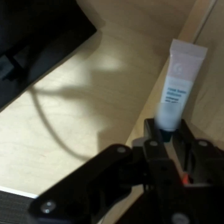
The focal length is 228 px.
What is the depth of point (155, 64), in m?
0.23
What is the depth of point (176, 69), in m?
0.13
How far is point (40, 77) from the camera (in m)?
0.22
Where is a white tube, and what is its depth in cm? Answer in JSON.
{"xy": [181, 71], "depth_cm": 13.4}
